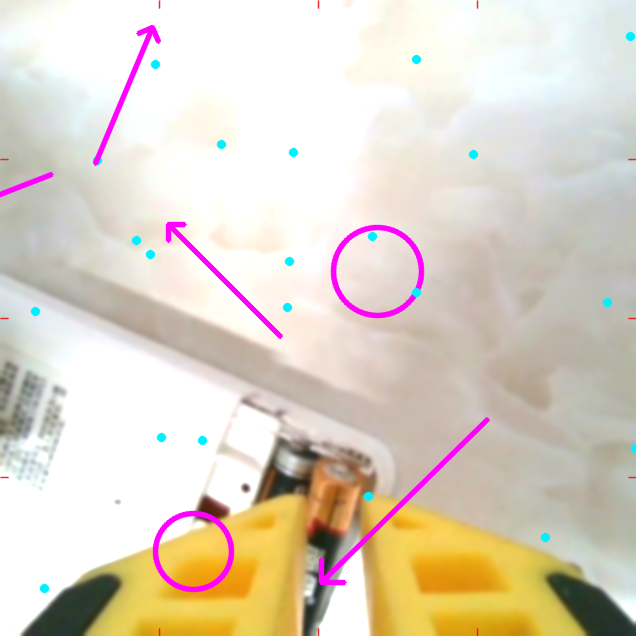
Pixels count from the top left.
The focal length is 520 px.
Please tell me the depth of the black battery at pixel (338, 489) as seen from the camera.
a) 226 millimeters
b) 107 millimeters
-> b
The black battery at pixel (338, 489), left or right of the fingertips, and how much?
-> 1 millimeter right
